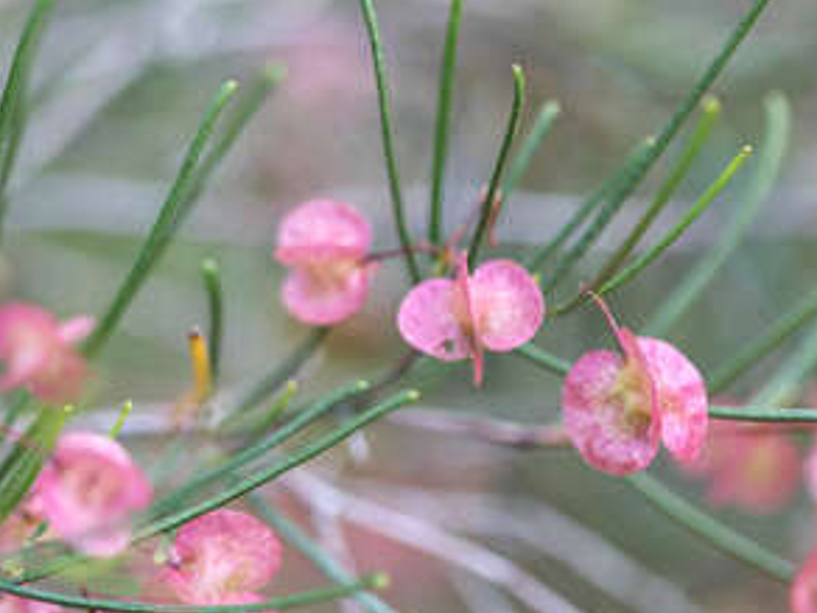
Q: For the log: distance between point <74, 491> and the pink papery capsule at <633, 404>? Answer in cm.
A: Roughly 5.3 cm.
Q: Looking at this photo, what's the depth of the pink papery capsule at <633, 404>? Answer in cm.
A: Roughly 17.2 cm.
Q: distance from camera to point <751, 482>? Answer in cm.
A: Roughly 24.2 cm.
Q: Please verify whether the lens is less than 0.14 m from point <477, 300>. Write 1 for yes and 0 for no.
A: 0
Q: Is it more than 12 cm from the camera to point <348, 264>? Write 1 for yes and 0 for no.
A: 1
